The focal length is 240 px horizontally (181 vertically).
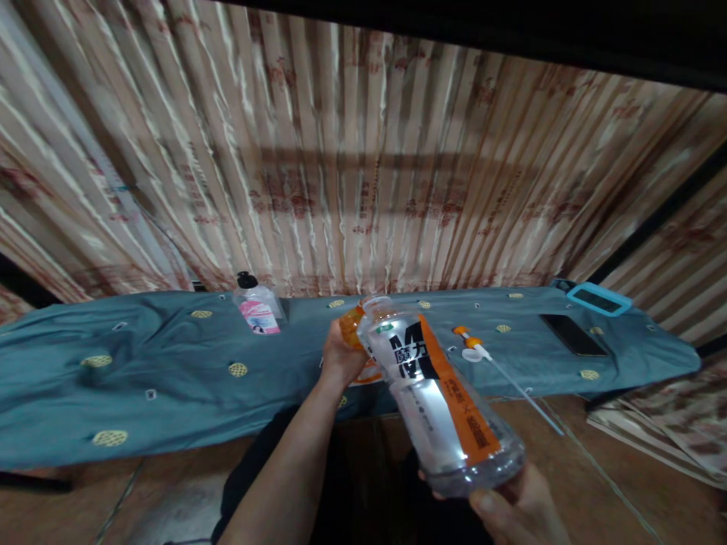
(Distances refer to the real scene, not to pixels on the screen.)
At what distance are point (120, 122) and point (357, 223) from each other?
2.386ft

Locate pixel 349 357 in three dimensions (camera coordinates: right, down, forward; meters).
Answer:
(-0.018, 0.156, 0.331)

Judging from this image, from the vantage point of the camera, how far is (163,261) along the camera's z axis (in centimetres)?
106.9

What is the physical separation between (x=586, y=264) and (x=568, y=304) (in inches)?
21.93

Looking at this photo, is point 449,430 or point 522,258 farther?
point 522,258

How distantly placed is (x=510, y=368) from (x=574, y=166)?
108.9 cm

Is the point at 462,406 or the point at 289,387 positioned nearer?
the point at 462,406

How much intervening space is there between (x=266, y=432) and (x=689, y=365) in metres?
0.883

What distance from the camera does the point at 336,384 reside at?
306 mm

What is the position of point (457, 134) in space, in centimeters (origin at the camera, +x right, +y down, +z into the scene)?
(30.0, -57.8, 76.5)

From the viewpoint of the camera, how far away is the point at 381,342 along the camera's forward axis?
24.3 cm

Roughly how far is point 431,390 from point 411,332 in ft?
0.223

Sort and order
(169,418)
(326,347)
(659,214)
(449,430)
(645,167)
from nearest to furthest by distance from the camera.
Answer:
(449,430)
(326,347)
(169,418)
(659,214)
(645,167)

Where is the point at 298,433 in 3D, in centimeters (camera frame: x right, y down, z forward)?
(-7.1, 23.6, 26.7)

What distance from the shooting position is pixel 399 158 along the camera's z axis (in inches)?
33.06

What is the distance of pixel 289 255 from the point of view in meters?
1.079

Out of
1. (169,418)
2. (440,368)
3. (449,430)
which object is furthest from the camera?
(169,418)

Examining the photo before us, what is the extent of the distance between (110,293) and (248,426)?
1.182m

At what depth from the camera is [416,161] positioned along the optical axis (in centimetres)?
82.7

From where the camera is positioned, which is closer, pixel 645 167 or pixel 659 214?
pixel 659 214

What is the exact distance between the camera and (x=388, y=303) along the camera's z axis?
0.318 meters

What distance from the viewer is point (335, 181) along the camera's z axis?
2.891 ft

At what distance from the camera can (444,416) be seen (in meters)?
0.182
